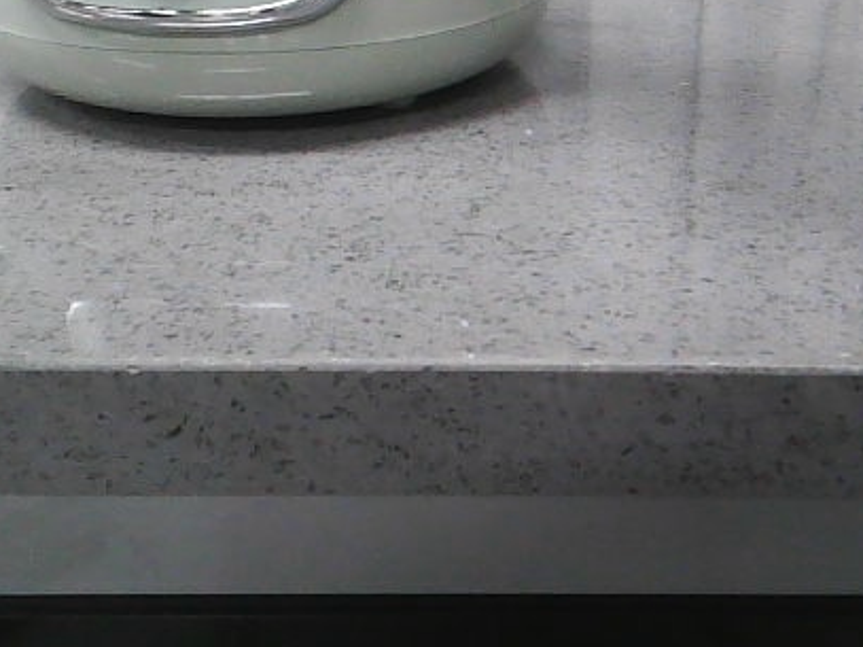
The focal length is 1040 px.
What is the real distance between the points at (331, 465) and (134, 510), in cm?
6.9
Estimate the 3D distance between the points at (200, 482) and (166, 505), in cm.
3.5
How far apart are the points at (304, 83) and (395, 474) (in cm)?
15.2
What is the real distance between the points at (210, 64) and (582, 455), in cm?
18.3
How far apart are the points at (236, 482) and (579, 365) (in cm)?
9.2
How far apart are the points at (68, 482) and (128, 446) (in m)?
0.019
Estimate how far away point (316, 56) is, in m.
0.355
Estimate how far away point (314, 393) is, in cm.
25.3
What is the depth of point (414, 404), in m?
0.254
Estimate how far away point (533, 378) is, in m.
0.250
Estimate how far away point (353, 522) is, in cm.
29.3
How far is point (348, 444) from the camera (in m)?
0.259
